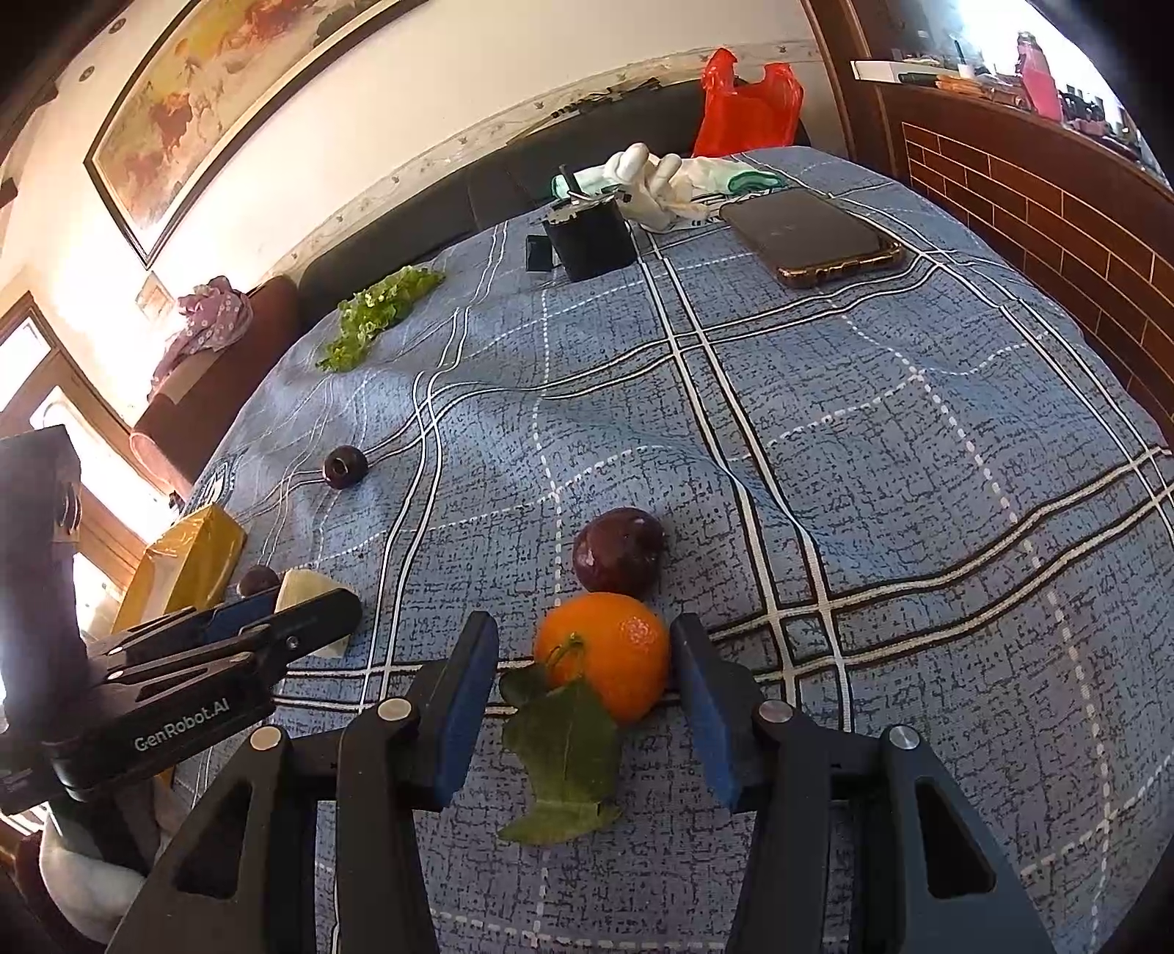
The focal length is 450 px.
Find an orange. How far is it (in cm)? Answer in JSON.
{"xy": [606, 654], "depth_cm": 10.1}
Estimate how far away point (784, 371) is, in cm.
16.1
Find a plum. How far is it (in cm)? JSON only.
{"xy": [618, 552], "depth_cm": 12.7}
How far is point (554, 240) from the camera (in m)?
0.282
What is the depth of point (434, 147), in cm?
114.5
